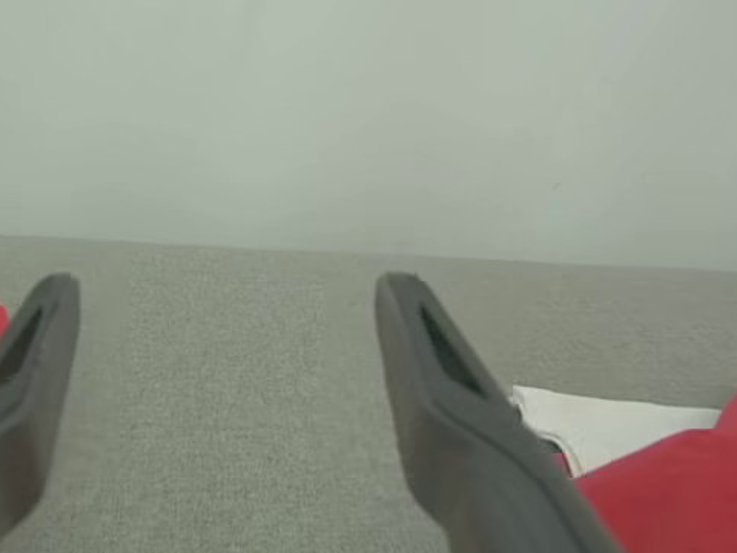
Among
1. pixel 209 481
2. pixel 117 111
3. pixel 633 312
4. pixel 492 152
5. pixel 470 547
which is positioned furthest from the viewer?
pixel 492 152

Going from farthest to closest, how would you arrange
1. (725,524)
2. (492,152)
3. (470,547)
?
(492,152) > (725,524) > (470,547)

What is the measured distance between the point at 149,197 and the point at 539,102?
0.310m

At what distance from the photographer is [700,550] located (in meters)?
0.201

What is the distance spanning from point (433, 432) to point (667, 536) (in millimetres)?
144

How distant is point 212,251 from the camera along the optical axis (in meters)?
0.443

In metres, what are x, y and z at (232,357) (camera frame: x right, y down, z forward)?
(-0.061, 0.036, 0.335)

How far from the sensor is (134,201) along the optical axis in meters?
0.571

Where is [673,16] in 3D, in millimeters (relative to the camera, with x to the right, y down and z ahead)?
(222, -194, 596)

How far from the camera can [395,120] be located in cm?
58.7

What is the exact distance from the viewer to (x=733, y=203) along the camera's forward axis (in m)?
0.688

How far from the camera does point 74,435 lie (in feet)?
0.898

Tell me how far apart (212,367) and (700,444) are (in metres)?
0.184

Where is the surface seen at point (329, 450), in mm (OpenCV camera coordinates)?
(-16, 66, 293)

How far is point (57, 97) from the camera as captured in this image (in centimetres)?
51.8

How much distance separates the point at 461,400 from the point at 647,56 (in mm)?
582

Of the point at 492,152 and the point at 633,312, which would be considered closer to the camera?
the point at 633,312

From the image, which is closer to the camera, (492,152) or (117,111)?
(117,111)

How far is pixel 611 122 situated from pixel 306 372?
0.398 meters

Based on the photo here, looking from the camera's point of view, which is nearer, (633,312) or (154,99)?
(633,312)

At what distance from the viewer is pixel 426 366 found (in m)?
0.093

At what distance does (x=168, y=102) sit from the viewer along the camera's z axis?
0.540m

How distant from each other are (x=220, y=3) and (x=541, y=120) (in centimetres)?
26.5
